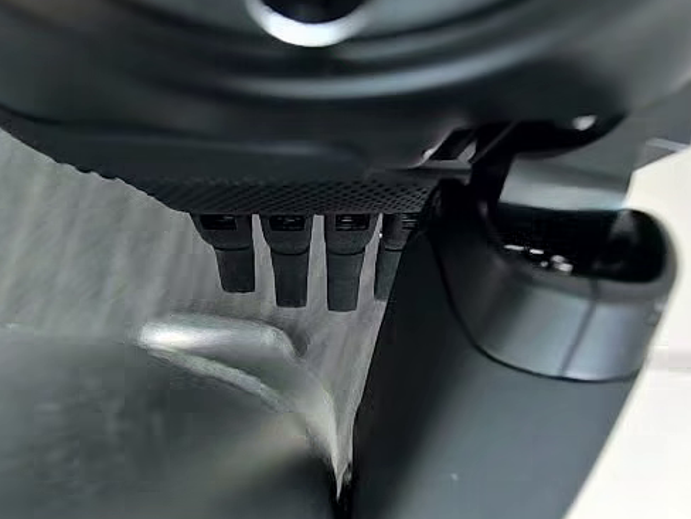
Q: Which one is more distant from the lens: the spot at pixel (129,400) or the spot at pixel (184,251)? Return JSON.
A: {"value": "spot at pixel (184,251)"}
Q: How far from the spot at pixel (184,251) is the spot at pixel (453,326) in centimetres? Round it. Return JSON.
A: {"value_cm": 57}
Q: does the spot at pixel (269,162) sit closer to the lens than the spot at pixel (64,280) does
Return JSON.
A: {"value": true}
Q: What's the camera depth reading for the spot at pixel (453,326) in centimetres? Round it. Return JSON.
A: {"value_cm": 6}
